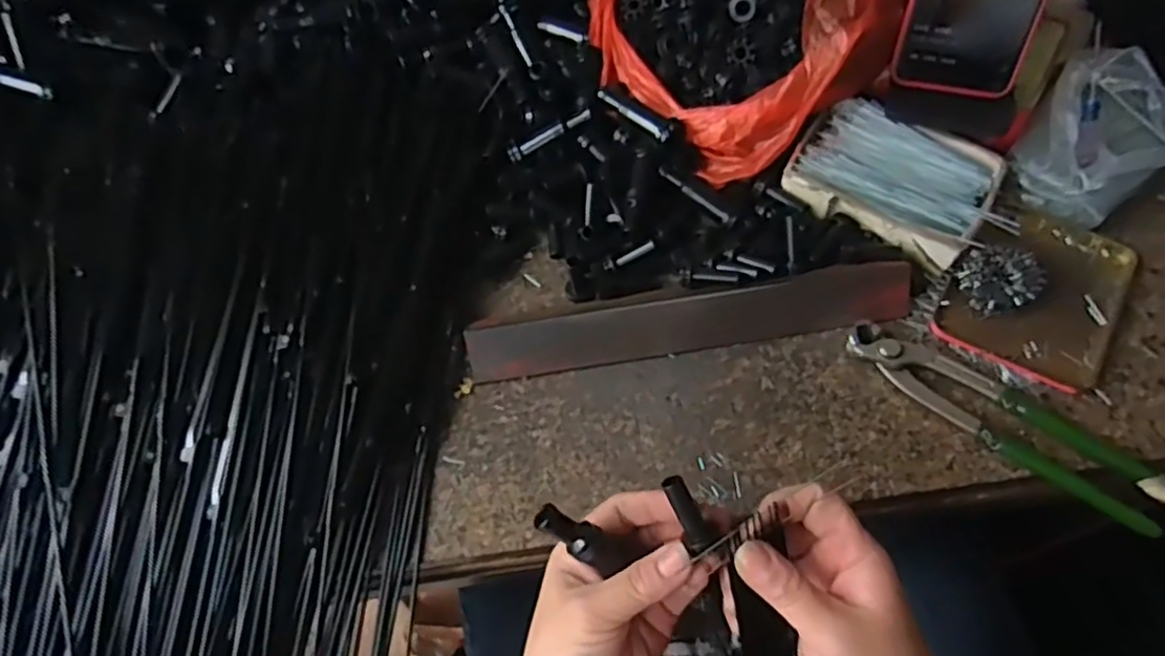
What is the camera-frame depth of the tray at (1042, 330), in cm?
45.5
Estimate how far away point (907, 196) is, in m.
0.452
